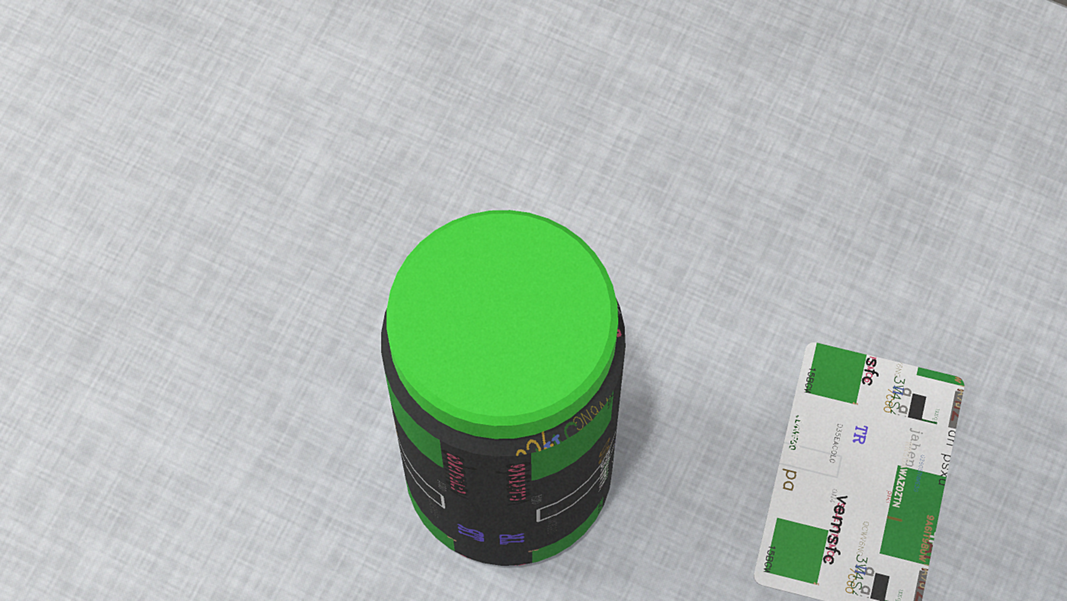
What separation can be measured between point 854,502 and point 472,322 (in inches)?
7.31

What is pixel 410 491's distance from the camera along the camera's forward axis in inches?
26.94

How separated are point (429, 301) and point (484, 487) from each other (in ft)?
0.211

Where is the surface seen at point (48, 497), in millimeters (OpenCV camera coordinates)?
(-159, 64, 707)

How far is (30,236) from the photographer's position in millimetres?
741

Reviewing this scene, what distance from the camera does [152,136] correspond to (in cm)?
75.5

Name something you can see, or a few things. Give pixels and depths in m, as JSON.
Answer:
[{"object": "jar", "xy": [504, 384], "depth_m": 0.571}]

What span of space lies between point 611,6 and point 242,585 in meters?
0.244

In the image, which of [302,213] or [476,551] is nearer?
[476,551]

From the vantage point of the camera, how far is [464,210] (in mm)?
744

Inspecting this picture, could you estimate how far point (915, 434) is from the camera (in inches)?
28.08

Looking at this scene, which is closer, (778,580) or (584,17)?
(778,580)

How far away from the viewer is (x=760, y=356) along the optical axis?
724 mm

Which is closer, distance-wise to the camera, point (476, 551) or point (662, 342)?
point (476, 551)

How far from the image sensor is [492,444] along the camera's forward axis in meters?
0.583

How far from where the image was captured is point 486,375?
0.572 meters

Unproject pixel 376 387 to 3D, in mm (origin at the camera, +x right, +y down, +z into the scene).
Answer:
(-52, 29, 721)

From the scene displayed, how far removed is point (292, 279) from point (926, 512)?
22.6 centimetres
